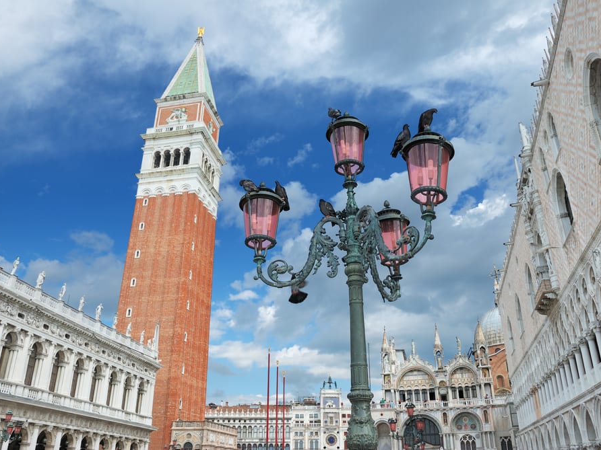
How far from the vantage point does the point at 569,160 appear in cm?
1757

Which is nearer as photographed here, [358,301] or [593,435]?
[358,301]

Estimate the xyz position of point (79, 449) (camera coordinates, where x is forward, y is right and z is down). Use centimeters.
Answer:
(2745, -1205, 1228)

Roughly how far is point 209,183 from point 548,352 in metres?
38.4

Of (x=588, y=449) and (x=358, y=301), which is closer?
(x=358, y=301)

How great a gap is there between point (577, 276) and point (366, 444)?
1510 cm

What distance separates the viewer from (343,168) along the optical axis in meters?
7.73

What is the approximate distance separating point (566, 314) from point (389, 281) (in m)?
15.4

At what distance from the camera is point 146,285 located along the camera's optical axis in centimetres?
4624

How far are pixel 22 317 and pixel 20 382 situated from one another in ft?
9.69

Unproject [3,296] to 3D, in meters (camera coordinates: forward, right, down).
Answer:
(22.44, -13.22, 3.18)

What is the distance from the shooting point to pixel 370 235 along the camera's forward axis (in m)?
7.28

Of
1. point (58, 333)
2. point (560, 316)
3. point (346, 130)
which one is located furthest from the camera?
point (58, 333)

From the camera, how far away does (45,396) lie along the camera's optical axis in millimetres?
25000

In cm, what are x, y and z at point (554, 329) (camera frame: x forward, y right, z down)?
(2266, 1156, 479)

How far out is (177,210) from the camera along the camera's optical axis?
48616 mm

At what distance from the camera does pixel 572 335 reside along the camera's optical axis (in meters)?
19.7

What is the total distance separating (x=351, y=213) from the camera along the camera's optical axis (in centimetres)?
742

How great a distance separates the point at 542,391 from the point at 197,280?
105ft

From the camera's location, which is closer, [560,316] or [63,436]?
[560,316]

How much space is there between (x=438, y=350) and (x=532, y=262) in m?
44.7

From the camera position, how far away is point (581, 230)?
668 inches

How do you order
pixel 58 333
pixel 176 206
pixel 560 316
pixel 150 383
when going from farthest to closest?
pixel 176 206 → pixel 150 383 → pixel 58 333 → pixel 560 316
